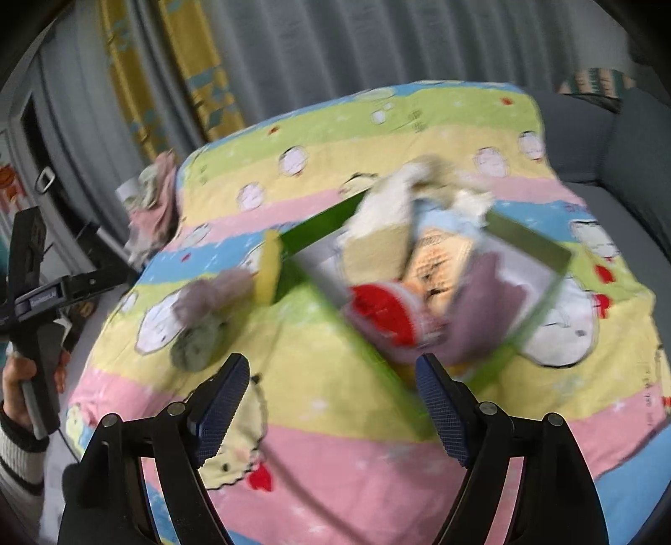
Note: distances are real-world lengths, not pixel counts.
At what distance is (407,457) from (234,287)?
25.5cm

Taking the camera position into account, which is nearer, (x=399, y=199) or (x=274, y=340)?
(x=399, y=199)

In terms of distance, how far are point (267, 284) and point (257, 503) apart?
9.54 inches

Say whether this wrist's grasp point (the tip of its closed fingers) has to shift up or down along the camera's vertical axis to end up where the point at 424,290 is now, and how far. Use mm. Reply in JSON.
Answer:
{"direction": "up", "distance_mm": 34}

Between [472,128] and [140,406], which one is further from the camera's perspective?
[472,128]

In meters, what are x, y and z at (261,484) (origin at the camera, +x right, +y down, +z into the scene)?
(-0.060, 0.166, 0.165)

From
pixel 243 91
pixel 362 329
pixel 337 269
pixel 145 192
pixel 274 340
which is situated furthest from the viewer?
pixel 243 91

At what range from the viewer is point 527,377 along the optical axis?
168mm

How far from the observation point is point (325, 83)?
72.0cm

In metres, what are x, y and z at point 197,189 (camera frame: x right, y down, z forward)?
(-0.386, -0.280, 0.627)

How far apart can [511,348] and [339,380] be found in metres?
0.15

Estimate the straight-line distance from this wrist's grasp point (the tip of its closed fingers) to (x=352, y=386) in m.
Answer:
0.11

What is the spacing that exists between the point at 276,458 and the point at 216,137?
1.16 metres

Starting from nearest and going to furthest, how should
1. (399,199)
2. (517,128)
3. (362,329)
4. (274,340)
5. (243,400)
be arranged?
(362,329) → (399,199) → (243,400) → (274,340) → (517,128)

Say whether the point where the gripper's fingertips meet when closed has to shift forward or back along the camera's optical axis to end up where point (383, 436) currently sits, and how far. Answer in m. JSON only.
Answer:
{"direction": "forward", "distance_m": 0.049}

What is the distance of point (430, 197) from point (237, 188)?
0.53 meters

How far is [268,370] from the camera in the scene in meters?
0.26

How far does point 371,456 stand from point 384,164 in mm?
530

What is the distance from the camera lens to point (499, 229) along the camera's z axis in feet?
0.74

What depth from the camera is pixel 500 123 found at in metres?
0.39

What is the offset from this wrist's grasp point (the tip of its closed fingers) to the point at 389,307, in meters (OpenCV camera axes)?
(0.039, -0.022, 0.053)

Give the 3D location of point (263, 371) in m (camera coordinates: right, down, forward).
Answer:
(-0.074, 0.090, 0.259)

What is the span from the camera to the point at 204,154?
2.048 ft

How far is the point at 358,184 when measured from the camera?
1.705ft

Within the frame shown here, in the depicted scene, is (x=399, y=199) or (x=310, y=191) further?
(x=310, y=191)

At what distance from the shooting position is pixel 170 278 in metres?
0.49

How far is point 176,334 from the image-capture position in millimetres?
353
